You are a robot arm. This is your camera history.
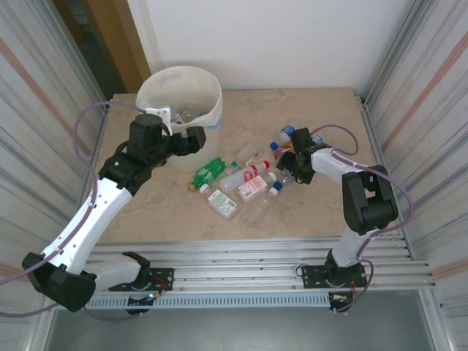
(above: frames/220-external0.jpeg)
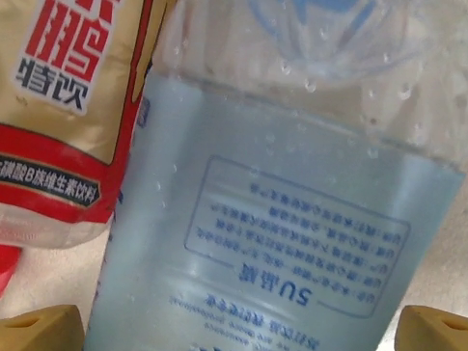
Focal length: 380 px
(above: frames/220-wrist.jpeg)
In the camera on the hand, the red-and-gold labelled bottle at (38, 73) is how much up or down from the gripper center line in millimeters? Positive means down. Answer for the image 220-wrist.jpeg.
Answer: -61
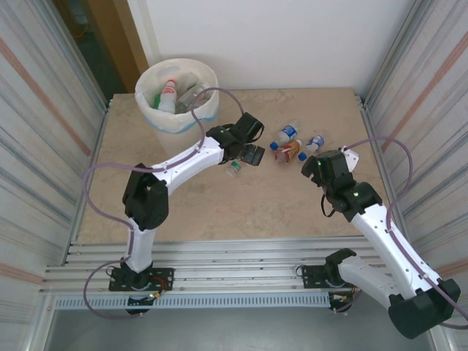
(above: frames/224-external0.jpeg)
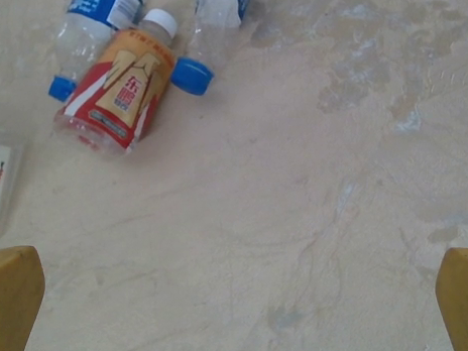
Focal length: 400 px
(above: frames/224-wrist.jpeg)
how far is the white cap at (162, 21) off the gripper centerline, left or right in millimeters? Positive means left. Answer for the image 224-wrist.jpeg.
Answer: +68
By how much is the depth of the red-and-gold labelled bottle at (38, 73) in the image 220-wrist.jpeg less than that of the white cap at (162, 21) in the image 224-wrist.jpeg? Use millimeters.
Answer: 277
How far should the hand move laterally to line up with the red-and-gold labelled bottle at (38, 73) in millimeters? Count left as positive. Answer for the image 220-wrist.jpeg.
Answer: +34
